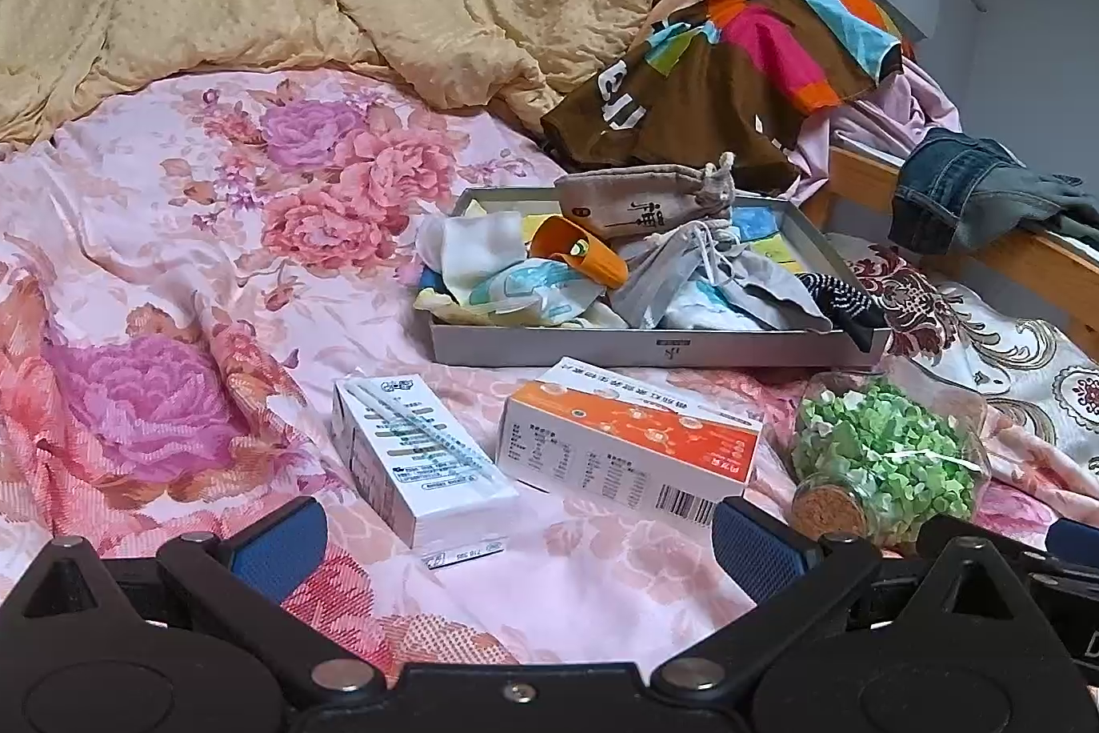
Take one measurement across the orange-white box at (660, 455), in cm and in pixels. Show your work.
True span ≈ 12.6 cm
Edges: (505, 406), (748, 483)
Span in the image = √((748 − 505)² + (483 − 406)²) = 255 px
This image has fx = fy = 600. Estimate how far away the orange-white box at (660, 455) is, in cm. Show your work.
Depth = focal length × true span / span in the image = 600 × 12.6 / 255 = 29.6 cm
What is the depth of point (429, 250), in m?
0.436
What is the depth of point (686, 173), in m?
0.446
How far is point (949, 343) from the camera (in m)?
0.399
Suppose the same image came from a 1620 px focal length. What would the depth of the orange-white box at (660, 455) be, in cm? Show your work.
Depth = focal length × true span / span in the image = 1620 × 12.6 / 255 = 80.0 cm
